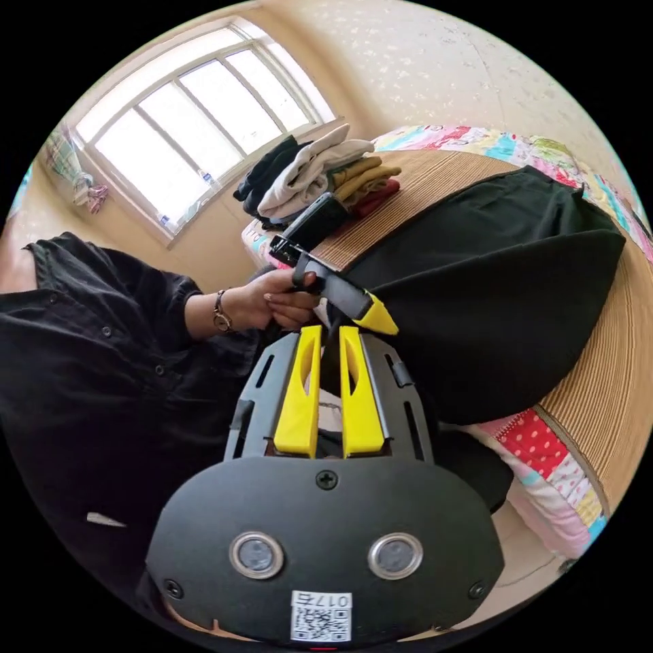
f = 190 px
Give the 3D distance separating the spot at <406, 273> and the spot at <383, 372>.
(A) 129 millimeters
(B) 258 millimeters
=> B
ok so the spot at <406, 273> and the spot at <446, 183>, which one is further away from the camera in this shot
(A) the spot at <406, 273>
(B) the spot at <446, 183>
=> B
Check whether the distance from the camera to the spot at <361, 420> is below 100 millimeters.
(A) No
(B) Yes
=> B
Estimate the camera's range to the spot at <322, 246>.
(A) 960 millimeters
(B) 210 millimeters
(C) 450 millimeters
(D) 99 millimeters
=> C
